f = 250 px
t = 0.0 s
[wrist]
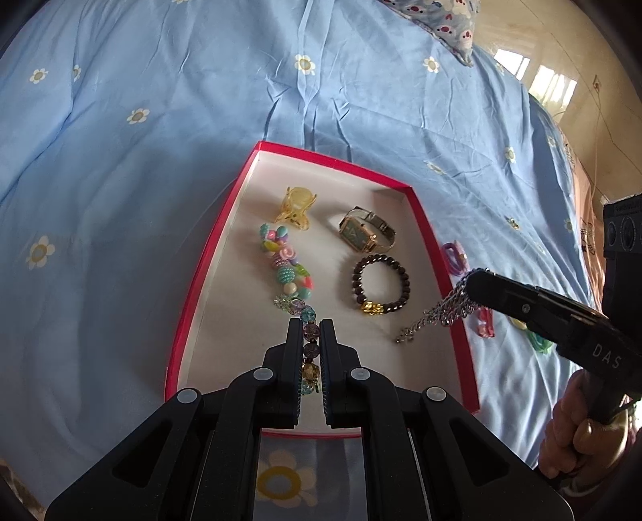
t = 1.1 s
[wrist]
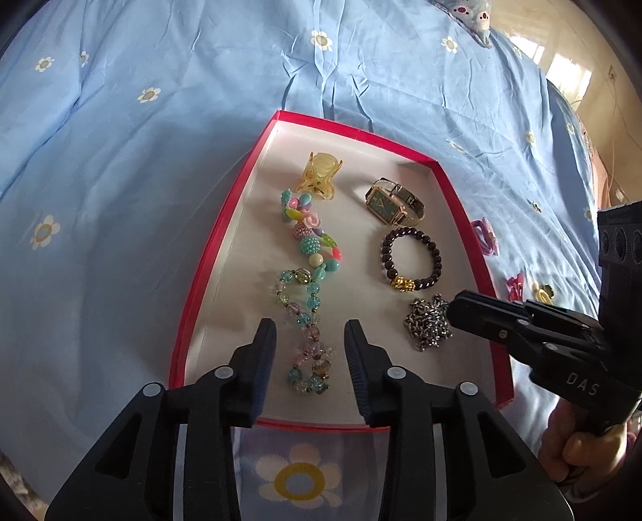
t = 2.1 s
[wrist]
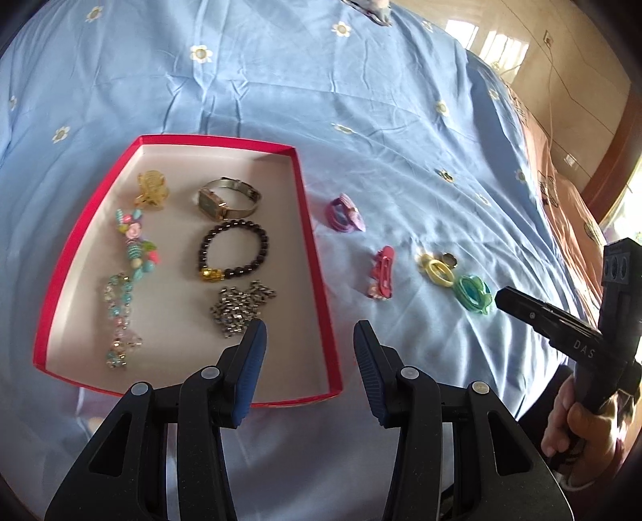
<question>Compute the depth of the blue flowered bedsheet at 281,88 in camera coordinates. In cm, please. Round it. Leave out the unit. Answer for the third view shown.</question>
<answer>41</answer>
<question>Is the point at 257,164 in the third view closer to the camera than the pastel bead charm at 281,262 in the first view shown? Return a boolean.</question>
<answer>False</answer>
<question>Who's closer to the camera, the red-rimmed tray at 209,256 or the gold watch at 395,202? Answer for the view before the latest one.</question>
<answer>red-rimmed tray</answer>
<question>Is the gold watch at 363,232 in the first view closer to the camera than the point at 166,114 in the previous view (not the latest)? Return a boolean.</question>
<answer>True</answer>
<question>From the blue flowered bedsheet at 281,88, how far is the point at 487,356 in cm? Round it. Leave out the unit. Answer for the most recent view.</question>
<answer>55</answer>
